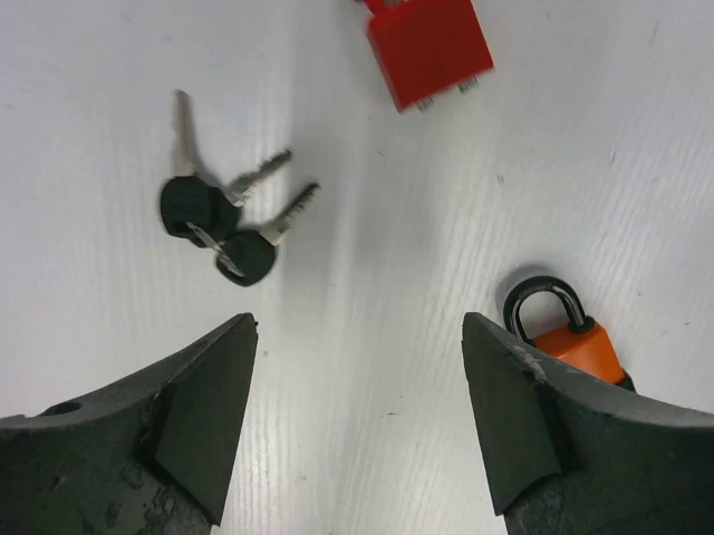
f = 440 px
Compute the depth of point [398, 155] in camera coordinates.
approx. 16.8 centimetres
Find the depth of point [282, 36].
approx. 15.4 centimetres
Depth check: is point [595, 379] in front of point [393, 127] from the camera's point of view? Return a boolean.
true
Where along the depth axis is point [70, 157], counting from the camera?
approx. 17.0 centimetres
Could you tell me how far apart point [393, 127] and point [511, 90] really are?
approx. 4.5 centimetres
